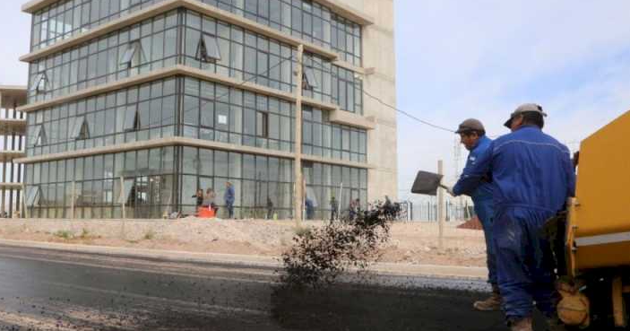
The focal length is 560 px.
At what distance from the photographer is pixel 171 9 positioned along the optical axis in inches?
1212

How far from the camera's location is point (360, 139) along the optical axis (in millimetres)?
41974

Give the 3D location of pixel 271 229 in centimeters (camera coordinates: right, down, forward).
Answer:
(-184, 264, 2312)

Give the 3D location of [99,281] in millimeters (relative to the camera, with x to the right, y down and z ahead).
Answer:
(-3307, 1770, 8340)

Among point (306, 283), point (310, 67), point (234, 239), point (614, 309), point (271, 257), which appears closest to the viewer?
point (614, 309)

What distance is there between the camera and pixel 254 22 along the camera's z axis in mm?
33960

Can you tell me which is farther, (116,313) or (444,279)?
(444,279)

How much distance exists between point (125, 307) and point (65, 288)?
2.10 metres

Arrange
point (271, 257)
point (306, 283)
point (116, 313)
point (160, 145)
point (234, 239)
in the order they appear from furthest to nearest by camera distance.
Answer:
1. point (160, 145)
2. point (234, 239)
3. point (271, 257)
4. point (306, 283)
5. point (116, 313)

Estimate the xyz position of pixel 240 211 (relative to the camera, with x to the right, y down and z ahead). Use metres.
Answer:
(-4.31, 2.64, 31.98)

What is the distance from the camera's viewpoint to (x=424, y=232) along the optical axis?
85.6 ft

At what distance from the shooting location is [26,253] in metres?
15.1

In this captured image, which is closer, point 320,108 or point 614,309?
point 614,309

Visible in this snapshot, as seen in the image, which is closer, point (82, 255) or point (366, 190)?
point (82, 255)

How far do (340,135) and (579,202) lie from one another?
118ft

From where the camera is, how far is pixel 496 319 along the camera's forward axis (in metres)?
5.22

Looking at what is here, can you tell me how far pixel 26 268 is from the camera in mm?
10148

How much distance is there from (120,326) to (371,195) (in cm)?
3805

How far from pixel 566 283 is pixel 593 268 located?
205 mm

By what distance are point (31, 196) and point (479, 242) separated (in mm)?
31291

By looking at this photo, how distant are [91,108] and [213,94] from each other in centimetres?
897

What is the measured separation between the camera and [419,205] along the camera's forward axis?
3857 cm

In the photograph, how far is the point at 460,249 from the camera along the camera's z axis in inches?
617
